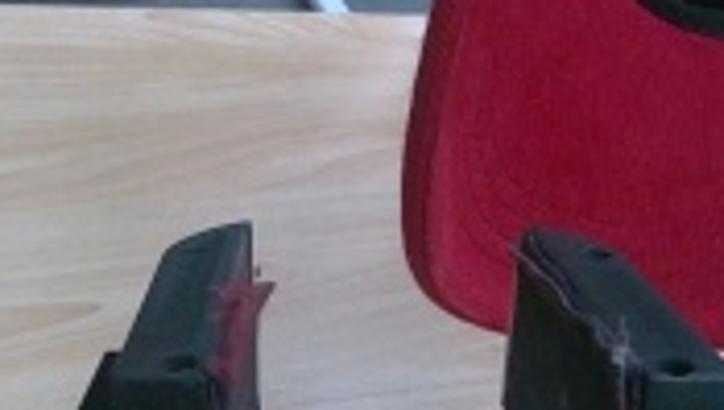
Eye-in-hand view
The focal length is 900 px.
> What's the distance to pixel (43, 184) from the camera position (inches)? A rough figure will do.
approximately 14 in
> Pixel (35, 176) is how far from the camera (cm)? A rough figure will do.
approximately 36 cm
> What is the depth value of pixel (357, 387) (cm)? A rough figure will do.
approximately 33 cm
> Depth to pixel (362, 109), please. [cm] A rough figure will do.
approximately 47 cm
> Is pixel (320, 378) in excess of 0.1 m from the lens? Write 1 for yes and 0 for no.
1
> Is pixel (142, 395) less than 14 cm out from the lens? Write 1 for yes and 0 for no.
1
